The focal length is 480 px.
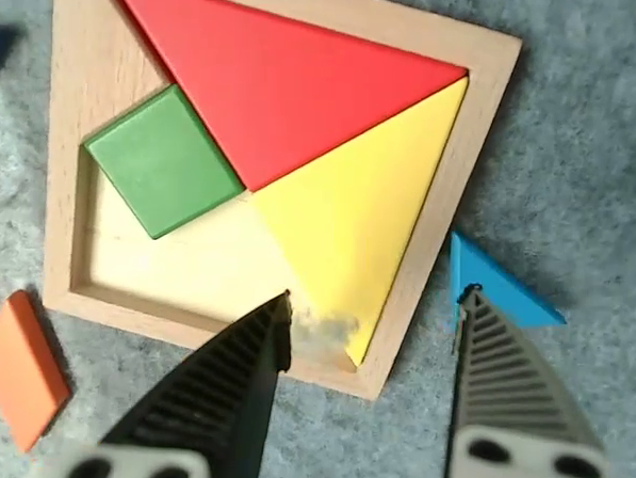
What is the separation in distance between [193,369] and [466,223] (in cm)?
9.2

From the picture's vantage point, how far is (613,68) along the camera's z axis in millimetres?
127

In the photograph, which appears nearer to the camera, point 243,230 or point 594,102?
point 594,102

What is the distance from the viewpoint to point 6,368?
177mm

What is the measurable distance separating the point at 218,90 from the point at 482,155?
0.250ft

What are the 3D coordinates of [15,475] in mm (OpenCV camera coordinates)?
(-135, 106, 214)

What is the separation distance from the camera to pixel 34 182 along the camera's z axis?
0.158m

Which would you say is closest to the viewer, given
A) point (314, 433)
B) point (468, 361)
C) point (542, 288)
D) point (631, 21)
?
point (468, 361)

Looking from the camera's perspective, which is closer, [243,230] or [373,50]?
[373,50]

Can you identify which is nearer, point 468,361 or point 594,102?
point 468,361

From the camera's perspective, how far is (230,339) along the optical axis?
0.108 metres

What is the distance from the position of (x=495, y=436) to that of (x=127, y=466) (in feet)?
0.184

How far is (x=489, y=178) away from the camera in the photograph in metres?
0.141

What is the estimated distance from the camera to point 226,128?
0.133m

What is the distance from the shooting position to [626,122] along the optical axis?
0.132 meters

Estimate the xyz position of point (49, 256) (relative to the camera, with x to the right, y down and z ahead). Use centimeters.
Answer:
(-8.7, 0.6, 15.7)

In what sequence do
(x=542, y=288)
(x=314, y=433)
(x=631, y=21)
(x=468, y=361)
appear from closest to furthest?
(x=468, y=361), (x=631, y=21), (x=542, y=288), (x=314, y=433)

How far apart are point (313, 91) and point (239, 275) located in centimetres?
6.6

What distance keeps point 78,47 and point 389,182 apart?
9.2 centimetres

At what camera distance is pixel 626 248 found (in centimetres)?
14.5

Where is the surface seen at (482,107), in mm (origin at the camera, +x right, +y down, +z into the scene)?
(43, -34, 126)

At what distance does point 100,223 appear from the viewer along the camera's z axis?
6.20 inches

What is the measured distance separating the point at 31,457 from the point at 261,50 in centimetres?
19.9
